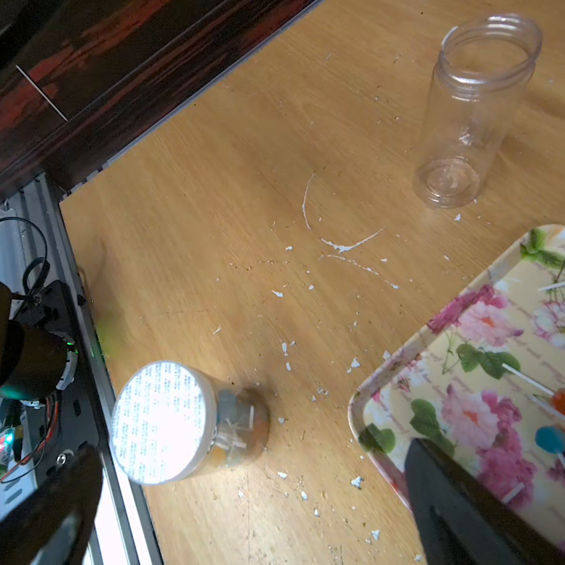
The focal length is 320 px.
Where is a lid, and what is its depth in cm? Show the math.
Position in the image: (165, 408)
Edges: (112, 421), (215, 425)
Size in the image = sqrt((215 - 112)^2 + (425 - 421)^2) = 103 px
Actual size: about 5.5 cm
Distance from the camera = focal length * actual size / size in the image = 320 * 5.5 / 103 = 17.1 cm
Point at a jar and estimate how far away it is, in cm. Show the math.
Position in the image: (492, 48)
Edges: (428, 94), (510, 122)
Size in the image = sqrt((510 - 428)^2 + (122 - 94)^2) = 87 px
Actual size: about 5.6 cm
Distance from the camera = focal length * actual size / size in the image = 320 * 5.6 / 87 = 20.6 cm
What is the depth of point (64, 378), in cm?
30.6
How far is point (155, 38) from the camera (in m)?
0.453
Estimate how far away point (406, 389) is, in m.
0.230
